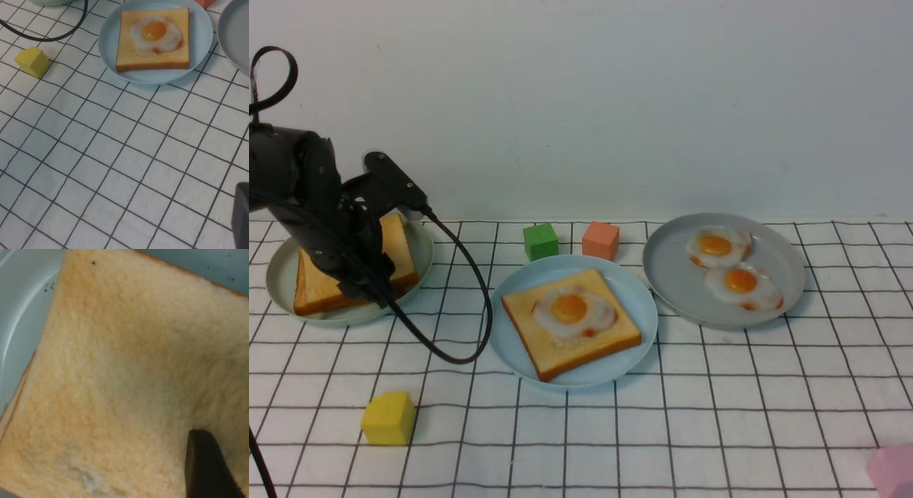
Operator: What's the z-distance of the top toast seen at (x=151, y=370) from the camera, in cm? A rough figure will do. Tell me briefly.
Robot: I'd estimate 11 cm.
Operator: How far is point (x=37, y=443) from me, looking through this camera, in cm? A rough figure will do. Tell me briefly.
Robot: It's roughly 13 cm from the lens.
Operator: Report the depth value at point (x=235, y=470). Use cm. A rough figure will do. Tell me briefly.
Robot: Approximately 11 cm.
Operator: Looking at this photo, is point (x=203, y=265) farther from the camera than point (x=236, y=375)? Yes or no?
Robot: Yes
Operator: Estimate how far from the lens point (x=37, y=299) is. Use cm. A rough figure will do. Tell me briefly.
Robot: About 17 cm.
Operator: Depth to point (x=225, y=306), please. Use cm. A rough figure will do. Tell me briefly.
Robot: Looks like 10 cm.
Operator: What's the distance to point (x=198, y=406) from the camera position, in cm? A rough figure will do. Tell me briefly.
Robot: Around 11 cm.
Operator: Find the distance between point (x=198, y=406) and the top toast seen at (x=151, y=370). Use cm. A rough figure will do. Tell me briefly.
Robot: Looks like 2 cm.
